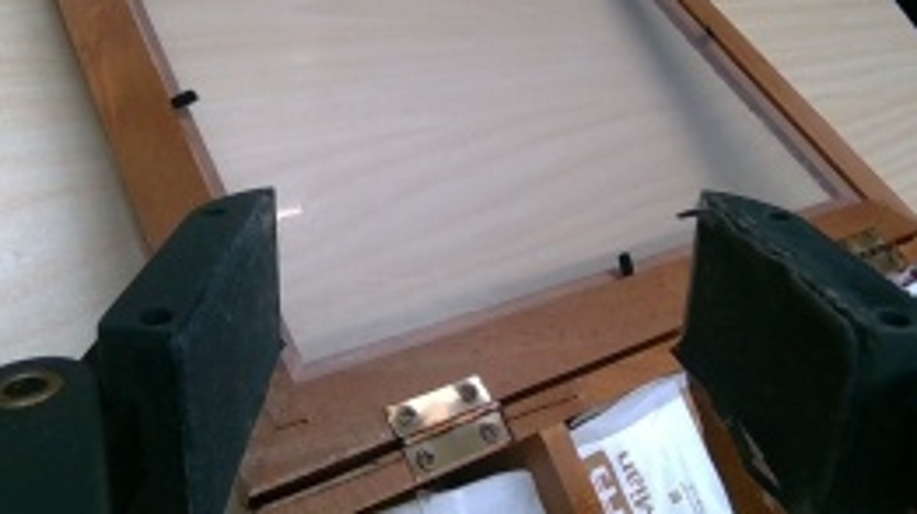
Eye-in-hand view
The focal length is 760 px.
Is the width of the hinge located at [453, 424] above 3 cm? No
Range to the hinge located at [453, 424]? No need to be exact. 15 cm
